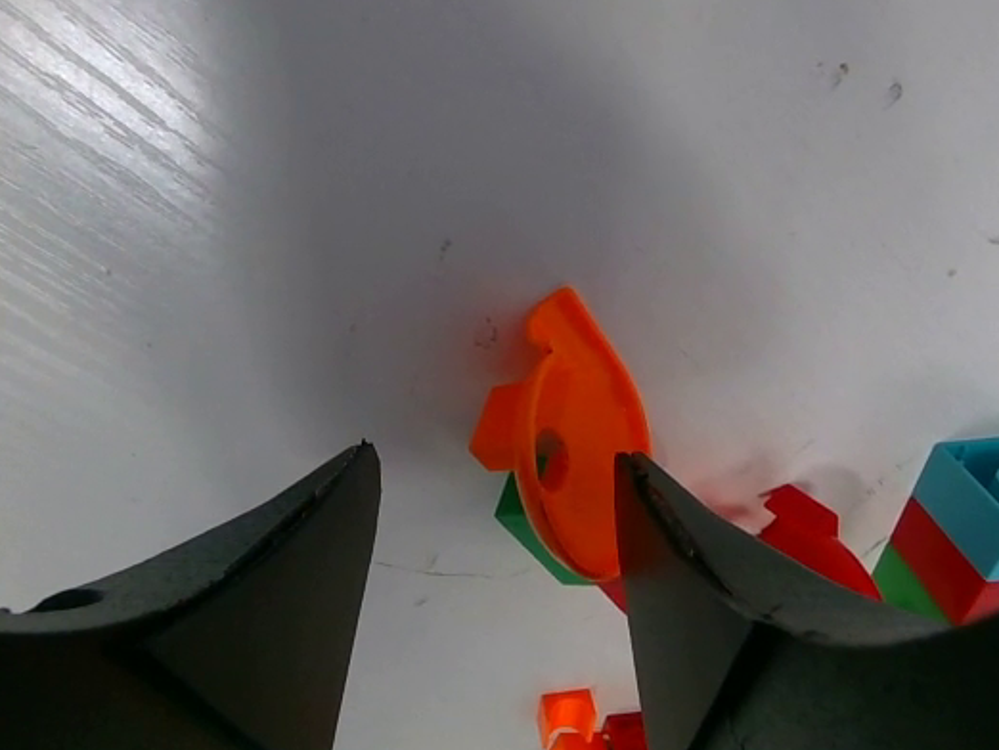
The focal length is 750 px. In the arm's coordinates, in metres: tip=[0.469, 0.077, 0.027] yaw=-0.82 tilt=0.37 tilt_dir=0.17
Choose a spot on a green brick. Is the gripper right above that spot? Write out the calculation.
Green brick: at (902, 590)
Spot straight below the gripper: (494, 459)
Error right in the picture ≈ 0.120 m
Error up in the picture ≈ -0.074 m
Picture right, in the arm's axes = (cos(yaw), sin(yaw)) = (cos(-0.82), sin(-0.82)) = (0.682, -0.731)
Picture up, in the arm's axes = (-sin(yaw), cos(yaw)) = (0.731, 0.682)
Move = error right × picture right + error up × picture up = 0.120 × (0.682, -0.731) + (-0.074) × (0.731, 0.682) = (0.028, -0.138) m
New position = tip + move = (0.469, 0.077) + (0.028, -0.138) = (0.497, -0.061) m
Distance to move = √(0.028² + (-0.138)²) = 0.141 m
Lined up (within 0.02 m)? 0.141 ≥ 0.02, so no
